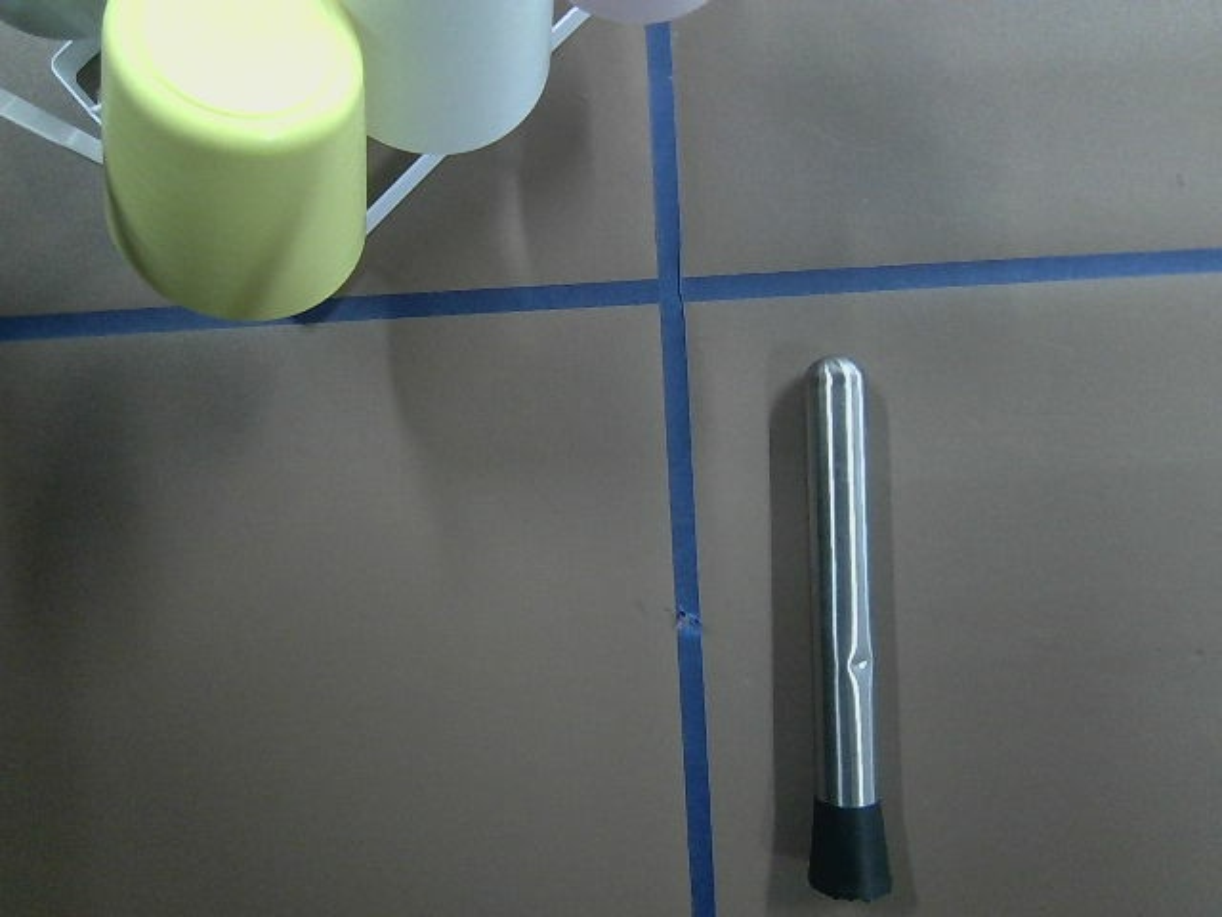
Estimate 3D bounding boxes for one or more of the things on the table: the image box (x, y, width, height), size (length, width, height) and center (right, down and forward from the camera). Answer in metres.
- metal muddler: [806, 357, 86, 545]; [0.205, 0.028, 0.021]; [0.089, 0.065, 0.347] m

